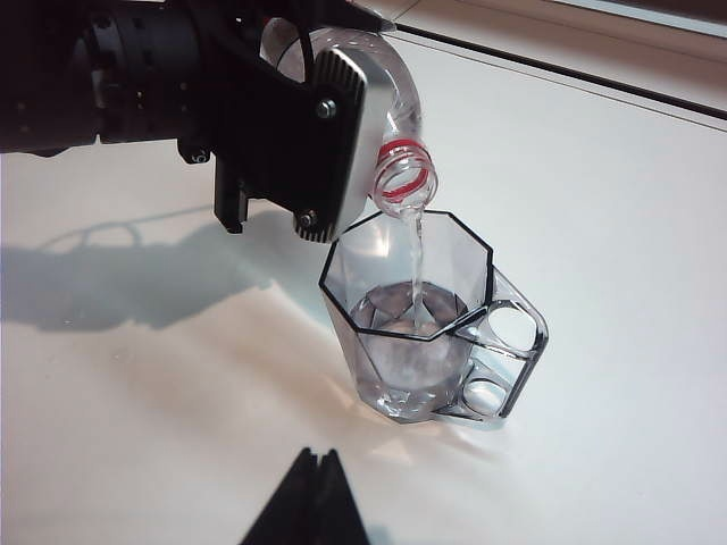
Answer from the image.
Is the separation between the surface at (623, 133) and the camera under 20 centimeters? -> no
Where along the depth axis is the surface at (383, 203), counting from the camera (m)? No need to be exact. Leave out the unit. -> 0.23
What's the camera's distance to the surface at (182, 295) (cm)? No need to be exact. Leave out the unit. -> 37
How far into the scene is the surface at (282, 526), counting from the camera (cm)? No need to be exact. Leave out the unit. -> 8
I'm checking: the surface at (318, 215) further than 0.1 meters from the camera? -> yes
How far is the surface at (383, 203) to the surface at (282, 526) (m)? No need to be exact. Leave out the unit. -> 0.17
